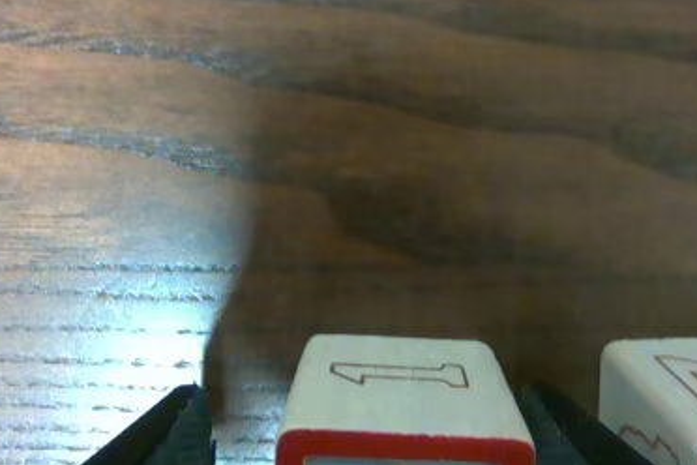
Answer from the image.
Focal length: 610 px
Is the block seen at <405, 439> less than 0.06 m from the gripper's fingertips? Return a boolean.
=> true
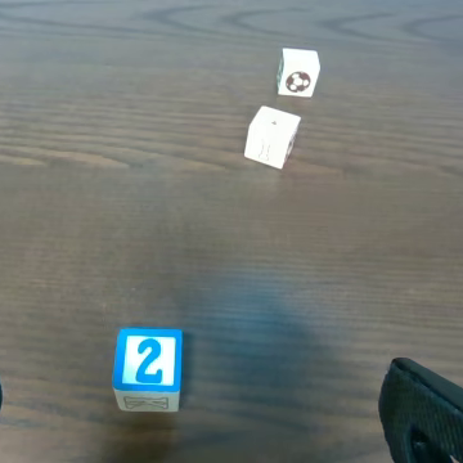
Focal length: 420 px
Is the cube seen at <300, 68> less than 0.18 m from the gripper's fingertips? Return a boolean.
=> false
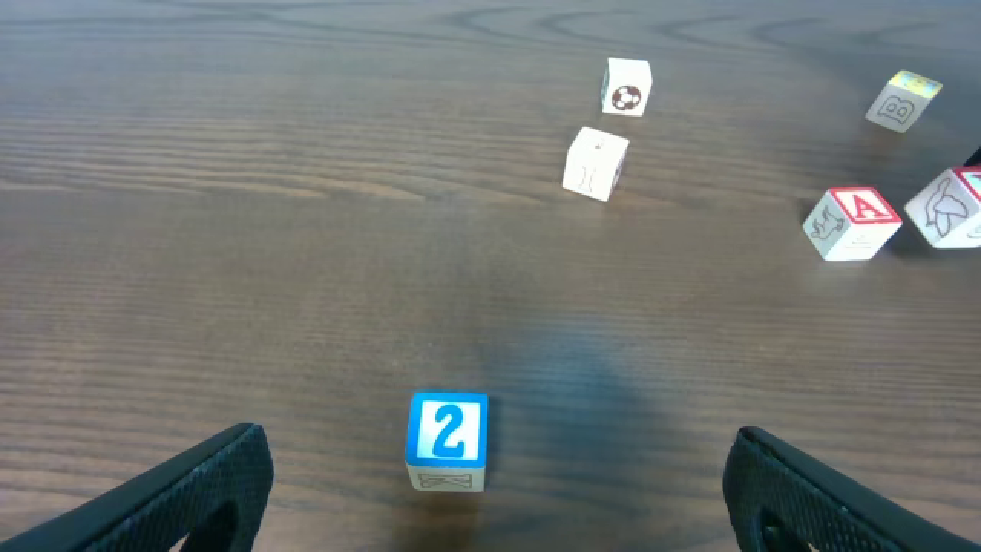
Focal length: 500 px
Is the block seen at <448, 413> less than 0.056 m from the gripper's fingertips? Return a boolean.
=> false
